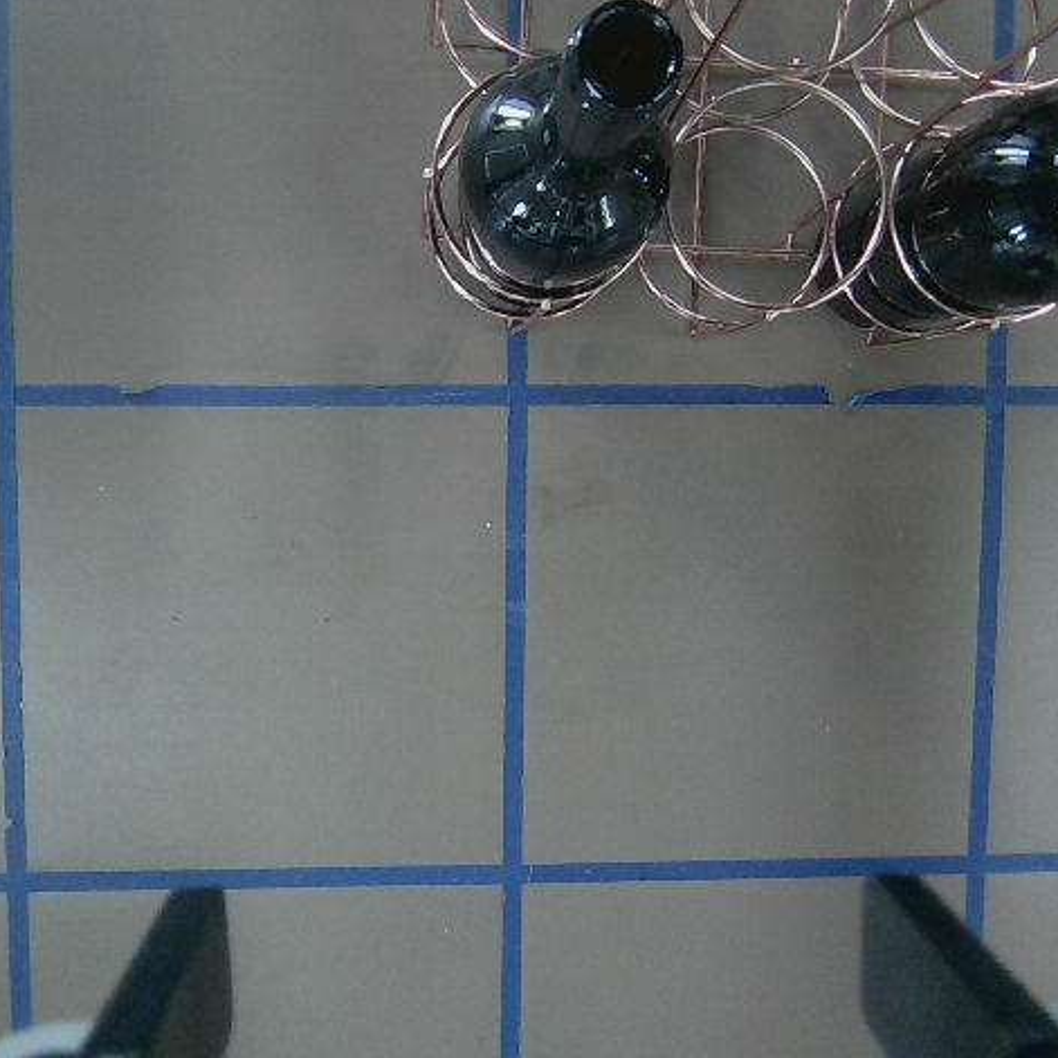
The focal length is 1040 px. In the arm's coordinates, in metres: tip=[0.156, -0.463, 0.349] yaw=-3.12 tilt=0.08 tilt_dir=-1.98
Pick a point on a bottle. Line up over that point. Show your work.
Bottle: at (569, 138)
Where the gripper would land: (465, 623)
Gap right in the image: about 0.024 m
Gap up in the image: about 0.161 m
Image right, in the arm's axes = (cos(yaw), sin(yaw)) = (cos(-3.12), sin(-3.12)) = (-1.000, -0.022)
Image up, in the arm's axes = (-sin(yaw), cos(yaw)) = (0.022, -1.000)
Move = gap right * image right + gap up * image up = 0.024 * (-1.000, -0.022) + 0.161 * (0.022, -1.000) = (-0.020, -0.162) m
New position = tip + move = (0.156, -0.463) + (-0.020, -0.162) = (0.136, -0.625) m
Length of the move = sqrt((-0.020)^2 + (-0.162)^2) = 0.163 m
Lined up already (within 0.02 m)? 0.163 >= 0.02, so no
